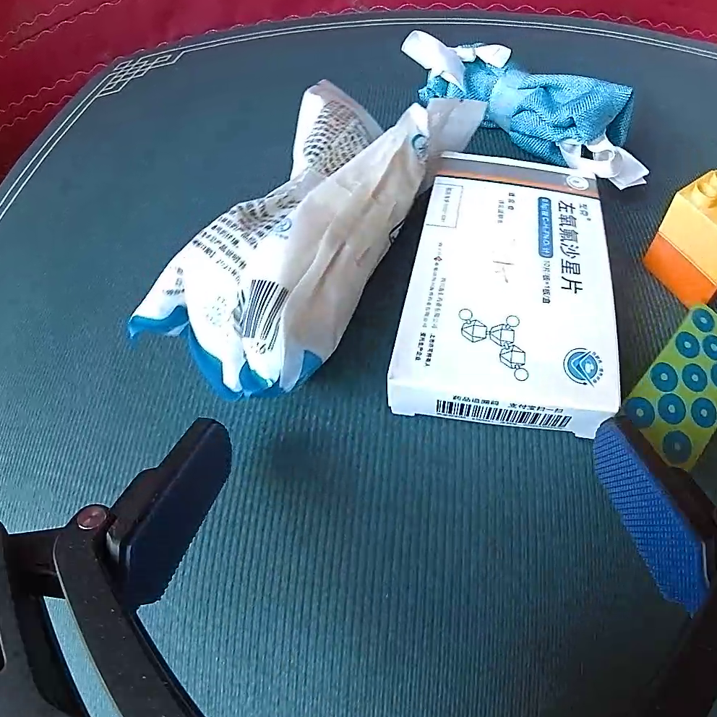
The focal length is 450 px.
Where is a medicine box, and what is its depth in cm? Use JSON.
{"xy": [506, 337], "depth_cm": 12.0}
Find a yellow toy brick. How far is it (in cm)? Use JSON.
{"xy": [710, 225], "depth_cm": 12.4}
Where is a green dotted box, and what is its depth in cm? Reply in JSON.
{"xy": [683, 395], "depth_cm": 11.1}
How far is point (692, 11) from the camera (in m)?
0.40
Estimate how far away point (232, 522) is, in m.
0.11
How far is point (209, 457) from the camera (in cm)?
9.4
